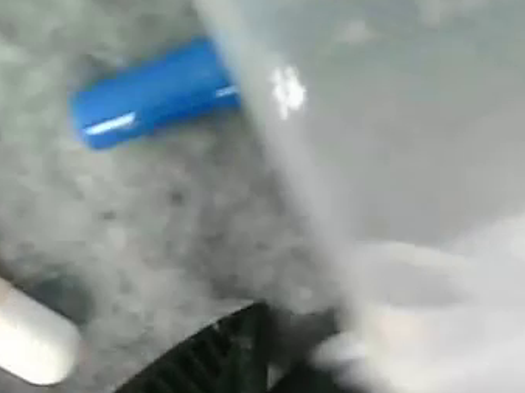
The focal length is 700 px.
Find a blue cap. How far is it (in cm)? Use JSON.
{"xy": [154, 90], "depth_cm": 11.1}
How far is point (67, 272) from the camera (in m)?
0.129
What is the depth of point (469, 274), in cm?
13.3
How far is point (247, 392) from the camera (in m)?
0.120
